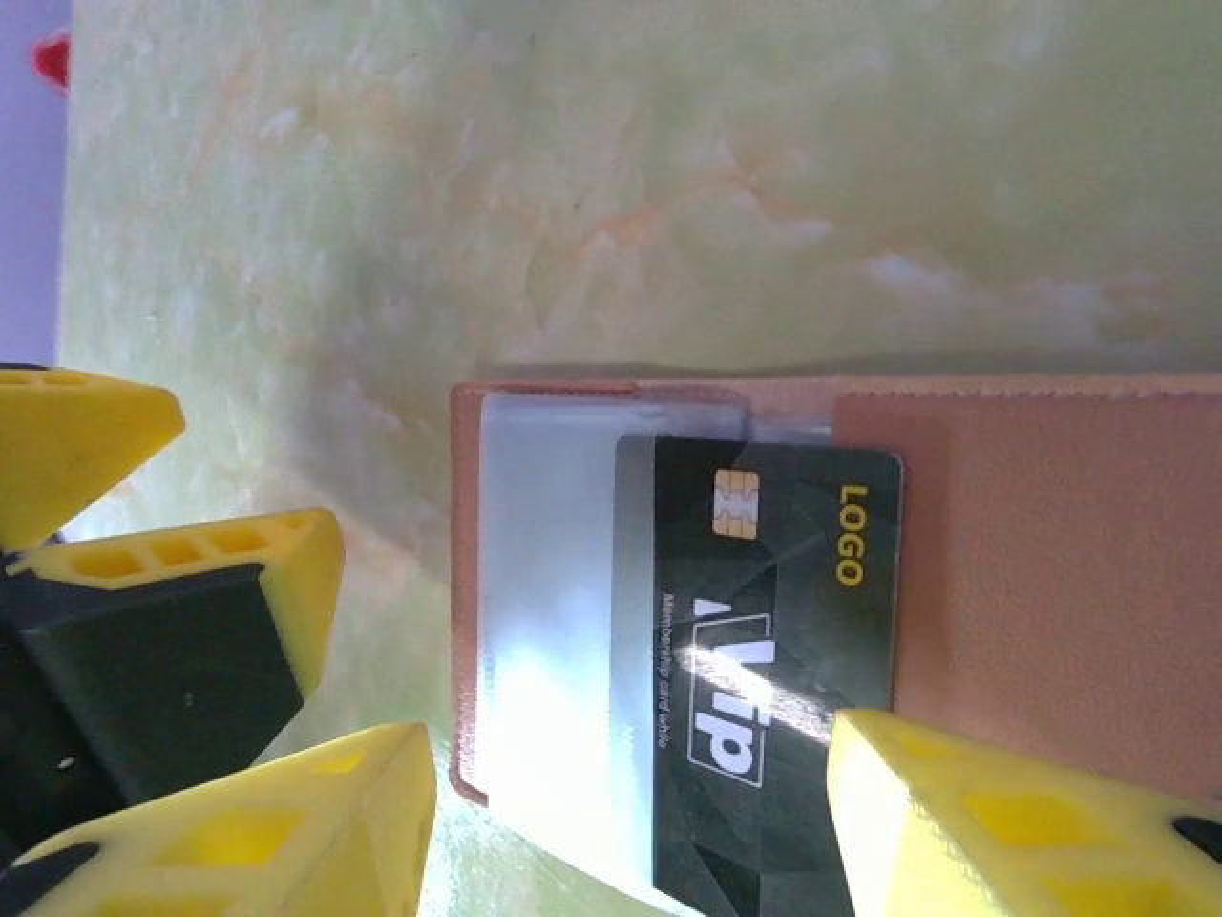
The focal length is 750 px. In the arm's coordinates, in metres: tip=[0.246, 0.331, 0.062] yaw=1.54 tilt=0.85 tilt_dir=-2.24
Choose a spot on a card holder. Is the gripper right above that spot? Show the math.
Card holder: at (1051, 574)
Going straight down, the gripper lands at: (791, 684)
Error right in the picture: about 0.038 m
Error up in the picture: about 0.019 m
Picture right, in the arm's axes = (cos(yaw), sin(yaw)) = (cos(1.54), sin(1.54)) = (0.031, 1.000)
Picture up, in the arm's axes = (-sin(yaw), cos(yaw)) = (-1.000, 0.031)
Move = error right * picture right + error up * picture up = 0.038 * (0.031, 1.000) + 0.019 * (-1.000, 0.031) = (-0.018, 0.039) m
Goal = tip + move = (0.246, 0.331) + (-0.018, 0.039) = (0.228, 0.370) m
Length of the move = sqrt((-0.018)^2 + 0.039^2) = 0.043 m
Lined up (within 0.02 m)? 0.043 >= 0.02, so no
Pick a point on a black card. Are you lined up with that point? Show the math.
Black card: at (764, 631)
Going straight down, the gripper lands at: (791, 684)
Error right in the picture: about -0.004 m
Error up in the picture: about 0.008 m
Picture right, in the arm's axes = (cos(yaw), sin(yaw)) = (cos(1.54), sin(1.54)) = (0.031, 1.000)
Picture up, in the arm's axes = (-sin(yaw), cos(yaw)) = (-1.000, 0.031)
Move = error right * picture right + error up * picture up = -0.004 * (0.031, 1.000) + 0.008 * (-1.000, 0.031) = (-0.008, -0.004) m
Goal = tip + move = (0.246, 0.331) + (-0.008, -0.004) = (0.238, 0.327) m
Length of the move = sqrt((-0.008)^2 + (-0.004)^2) = 0.009 m
Lined up (within 0.02 m)? 0.009 < 0.02, so yes
